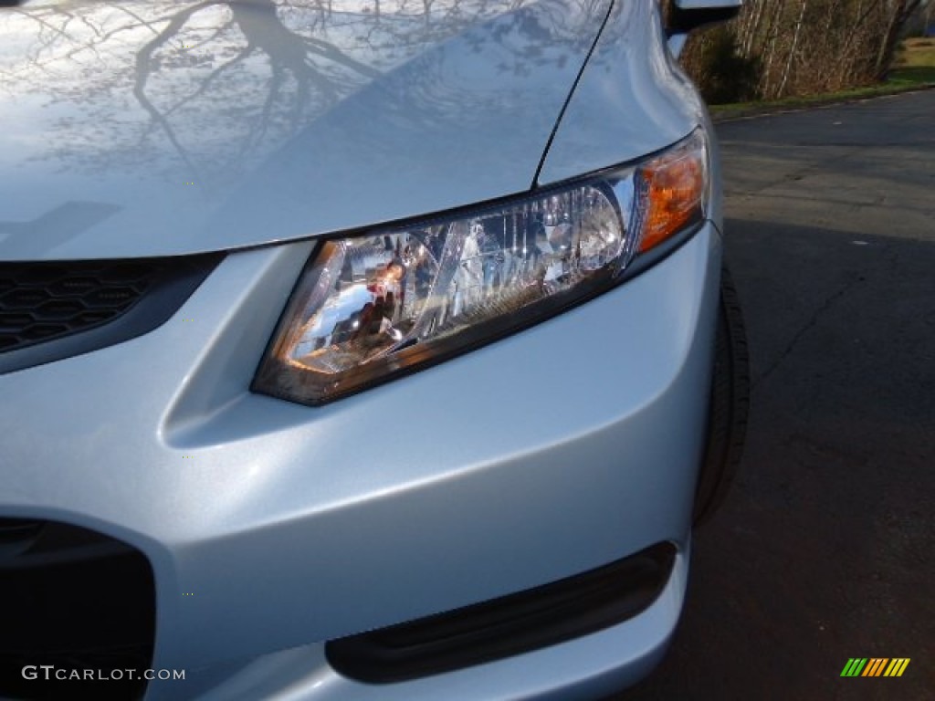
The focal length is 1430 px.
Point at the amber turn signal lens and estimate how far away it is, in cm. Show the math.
Location: (673, 193)
Edges: (645, 251), (695, 139)
Apparent size = sqrt((695 - 645)^2 + (251 - 139)^2) = 123 px
Actual size: about 14.1 cm
Depth = focal length * actual size / apparent size = 1430 * 14.1 / 123 = 163.9 cm
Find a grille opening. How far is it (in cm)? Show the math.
Location: (508, 622)
Edges: (337, 669), (670, 571)
Apparent size = sqrt((670 - 337)^2 + (669 - 571)^2) = 347 px
Actual size: about 36.3 cm
Depth = focal length * actual size / apparent size = 1430 * 36.3 / 347 = 149.6 cm
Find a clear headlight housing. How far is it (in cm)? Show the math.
Location: (473, 275)
Edges: (260, 364), (705, 178)
Apparent size = sqrt((705 - 260)^2 + (364 - 178)^2) = 482 px
Actual size: about 50.7 cm
Depth = focal length * actual size / apparent size = 1430 * 50.7 / 482 = 150.4 cm
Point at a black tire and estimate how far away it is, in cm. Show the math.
Location: (725, 404)
Edges: (708, 518), (727, 268)
Apparent size = sqrt((727 - 708)^2 + (518 - 268)^2) = 251 px
Actual size: about 33.4 cm
Depth = focal length * actual size / apparent size = 1430 * 33.4 / 251 = 190.3 cm
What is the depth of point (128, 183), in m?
1.488
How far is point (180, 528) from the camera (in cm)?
136.7
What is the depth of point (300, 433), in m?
1.402
